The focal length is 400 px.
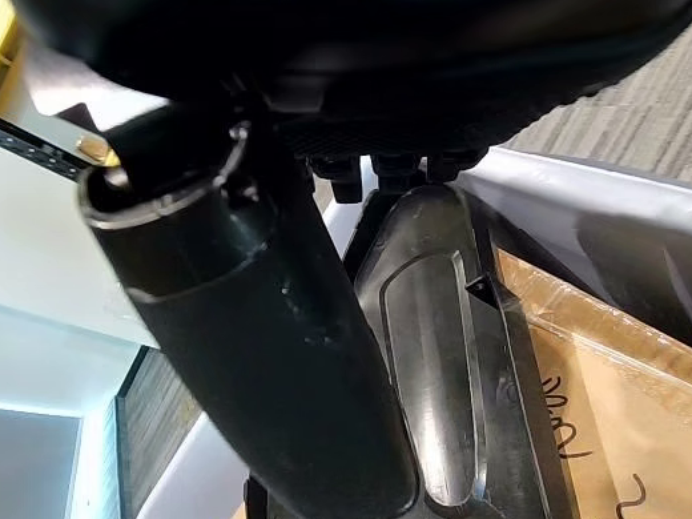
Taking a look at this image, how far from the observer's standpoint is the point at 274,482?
7.6 cm

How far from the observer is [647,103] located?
28.98 inches

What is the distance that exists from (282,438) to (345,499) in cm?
2.2

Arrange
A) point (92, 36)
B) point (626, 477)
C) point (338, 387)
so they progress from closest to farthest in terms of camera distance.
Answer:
point (92, 36)
point (338, 387)
point (626, 477)

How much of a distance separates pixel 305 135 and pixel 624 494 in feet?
0.667

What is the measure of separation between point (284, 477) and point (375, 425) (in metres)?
0.020

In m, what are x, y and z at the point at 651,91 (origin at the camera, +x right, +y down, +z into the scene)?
(0.551, -0.302, 0.740)

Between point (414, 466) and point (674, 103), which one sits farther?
point (674, 103)

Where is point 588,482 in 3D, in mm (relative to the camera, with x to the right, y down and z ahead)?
(113, 104, 177)

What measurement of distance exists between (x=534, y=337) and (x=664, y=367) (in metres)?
0.060

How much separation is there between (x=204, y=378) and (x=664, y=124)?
88.7 cm

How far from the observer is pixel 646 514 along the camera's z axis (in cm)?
15.7

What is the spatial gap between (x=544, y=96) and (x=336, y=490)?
78 mm

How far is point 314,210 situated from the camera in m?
0.067

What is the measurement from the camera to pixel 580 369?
0.201 m

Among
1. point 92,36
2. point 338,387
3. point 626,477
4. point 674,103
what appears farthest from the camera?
point 674,103

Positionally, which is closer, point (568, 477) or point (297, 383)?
point (297, 383)

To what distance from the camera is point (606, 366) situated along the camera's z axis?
194mm

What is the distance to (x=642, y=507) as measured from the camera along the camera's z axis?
15.9 cm

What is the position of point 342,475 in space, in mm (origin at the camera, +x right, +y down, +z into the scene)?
(-1, 43, 76)

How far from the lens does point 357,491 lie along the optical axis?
0.257ft

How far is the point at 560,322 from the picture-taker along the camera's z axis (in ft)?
0.699
